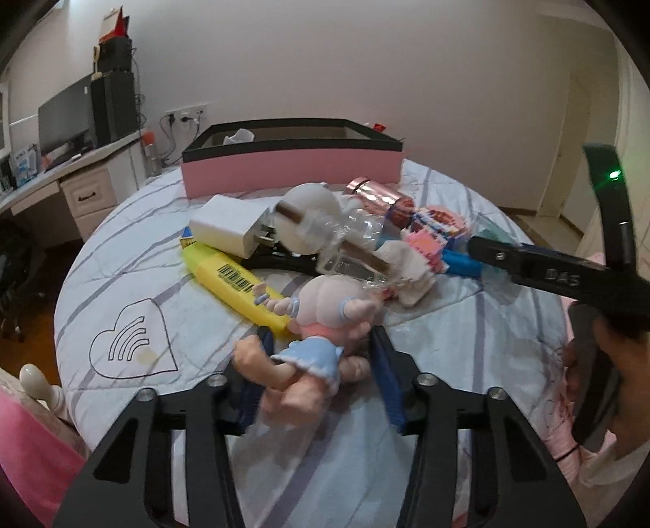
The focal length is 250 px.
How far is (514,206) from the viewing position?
207.2 cm

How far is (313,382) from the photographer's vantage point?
82mm

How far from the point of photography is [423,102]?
1288mm

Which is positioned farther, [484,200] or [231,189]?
[484,200]

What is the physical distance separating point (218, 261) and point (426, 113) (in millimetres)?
1764

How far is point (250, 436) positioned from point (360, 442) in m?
0.047

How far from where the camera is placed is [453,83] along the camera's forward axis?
3.948 feet

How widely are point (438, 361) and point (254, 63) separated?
4.862 ft

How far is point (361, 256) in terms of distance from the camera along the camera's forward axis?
5.45 inches

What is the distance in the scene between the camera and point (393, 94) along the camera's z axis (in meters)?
1.237

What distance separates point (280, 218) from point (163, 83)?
147.8cm

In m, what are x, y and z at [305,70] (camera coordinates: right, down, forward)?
(-0.073, -1.080, 1.063)

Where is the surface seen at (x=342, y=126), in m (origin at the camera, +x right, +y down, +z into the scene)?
(0.048, -0.293, 0.462)

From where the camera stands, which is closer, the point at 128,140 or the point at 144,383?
the point at 144,383

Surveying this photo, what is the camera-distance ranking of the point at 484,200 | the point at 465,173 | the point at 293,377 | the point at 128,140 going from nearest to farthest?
the point at 293,377
the point at 484,200
the point at 128,140
the point at 465,173

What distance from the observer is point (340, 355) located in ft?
0.327

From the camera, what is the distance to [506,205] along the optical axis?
6.678 ft
